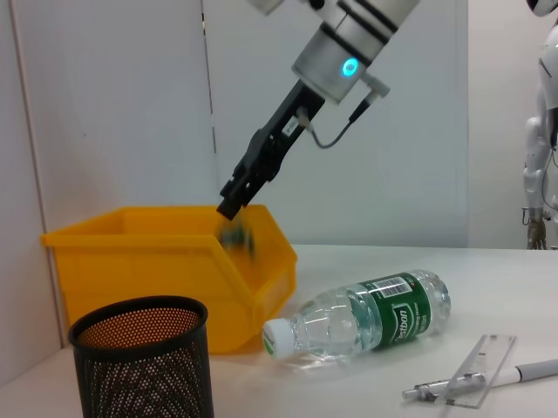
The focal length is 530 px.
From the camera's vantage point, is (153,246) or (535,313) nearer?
(153,246)

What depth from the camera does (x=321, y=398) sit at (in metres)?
0.417

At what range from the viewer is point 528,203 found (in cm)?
215.3

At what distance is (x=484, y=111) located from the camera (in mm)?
2244

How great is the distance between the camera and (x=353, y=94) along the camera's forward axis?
80.9 cm

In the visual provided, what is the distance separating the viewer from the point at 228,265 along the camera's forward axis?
1.515ft

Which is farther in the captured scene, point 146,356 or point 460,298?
point 460,298

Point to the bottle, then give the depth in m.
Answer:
[367, 313], 0.461 m

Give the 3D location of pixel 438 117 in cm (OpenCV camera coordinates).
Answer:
(24.5, -13.9, 78.8)

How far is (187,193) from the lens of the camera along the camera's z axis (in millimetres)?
803

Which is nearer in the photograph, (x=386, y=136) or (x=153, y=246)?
(x=153, y=246)

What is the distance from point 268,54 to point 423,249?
0.382m

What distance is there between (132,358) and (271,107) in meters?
0.608

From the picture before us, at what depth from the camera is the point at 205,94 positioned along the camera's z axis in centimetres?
85.3

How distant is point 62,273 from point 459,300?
1.378ft

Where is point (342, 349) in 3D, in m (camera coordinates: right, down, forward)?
(0.059, 0.119, 0.457)

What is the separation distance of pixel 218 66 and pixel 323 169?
0.772ft

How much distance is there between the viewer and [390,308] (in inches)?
18.33

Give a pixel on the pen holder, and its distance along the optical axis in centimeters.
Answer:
(139,366), 29.9 centimeters
